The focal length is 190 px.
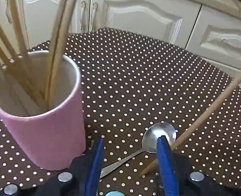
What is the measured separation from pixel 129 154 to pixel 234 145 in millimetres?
175

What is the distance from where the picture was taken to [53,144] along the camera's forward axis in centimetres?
15.7

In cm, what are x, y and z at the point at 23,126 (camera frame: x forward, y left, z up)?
(12.5, 7.4, -2.2)

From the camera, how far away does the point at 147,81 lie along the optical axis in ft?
1.03

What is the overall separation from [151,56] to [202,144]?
0.673 ft

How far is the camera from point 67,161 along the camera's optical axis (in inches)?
7.66

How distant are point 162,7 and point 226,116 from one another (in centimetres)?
49.5

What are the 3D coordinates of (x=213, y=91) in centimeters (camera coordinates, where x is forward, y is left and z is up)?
(32.5, -17.9, 1.3)

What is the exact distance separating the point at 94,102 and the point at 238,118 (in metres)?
0.26

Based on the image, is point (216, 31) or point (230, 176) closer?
point (230, 176)

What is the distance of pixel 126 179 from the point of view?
0.20m

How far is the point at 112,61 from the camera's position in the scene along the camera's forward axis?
338 millimetres

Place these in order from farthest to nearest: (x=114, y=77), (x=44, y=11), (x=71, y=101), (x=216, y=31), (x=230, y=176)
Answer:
(x=44, y=11) > (x=216, y=31) > (x=114, y=77) > (x=230, y=176) > (x=71, y=101)

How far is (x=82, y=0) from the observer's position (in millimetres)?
659

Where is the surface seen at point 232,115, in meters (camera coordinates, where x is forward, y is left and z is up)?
(0.292, -0.205, -0.033)

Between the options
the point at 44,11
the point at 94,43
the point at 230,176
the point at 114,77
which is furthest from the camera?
the point at 44,11

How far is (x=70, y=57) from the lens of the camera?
1.082 ft

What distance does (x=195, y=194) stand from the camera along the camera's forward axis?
0.212ft

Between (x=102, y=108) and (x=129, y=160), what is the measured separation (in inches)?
3.39

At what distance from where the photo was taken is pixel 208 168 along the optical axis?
222mm

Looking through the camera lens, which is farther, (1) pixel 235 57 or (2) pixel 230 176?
(1) pixel 235 57

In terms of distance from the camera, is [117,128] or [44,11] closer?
[117,128]

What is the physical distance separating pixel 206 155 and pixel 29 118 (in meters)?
0.23
